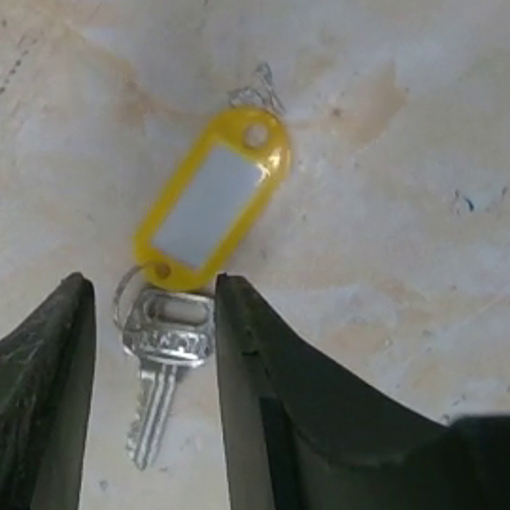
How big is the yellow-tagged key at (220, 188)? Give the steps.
Physical span ≈ 5.0 cm
Endpoints: (153, 284), (271, 116)
Span in the image = √((271 - 153)² + (284 - 116)²) = 205 px
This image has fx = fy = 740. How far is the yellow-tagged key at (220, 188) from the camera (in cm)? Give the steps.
Distance = focal length × physical span / span in the image = 740 × 5.0 / 205 = 18.0 cm
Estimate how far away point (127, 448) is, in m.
0.195
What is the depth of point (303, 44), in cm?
16.4
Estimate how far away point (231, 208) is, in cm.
17.5
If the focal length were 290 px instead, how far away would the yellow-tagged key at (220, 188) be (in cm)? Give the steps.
Distance = focal length × physical span / span in the image = 290 × 5.0 / 205 = 7.1 cm
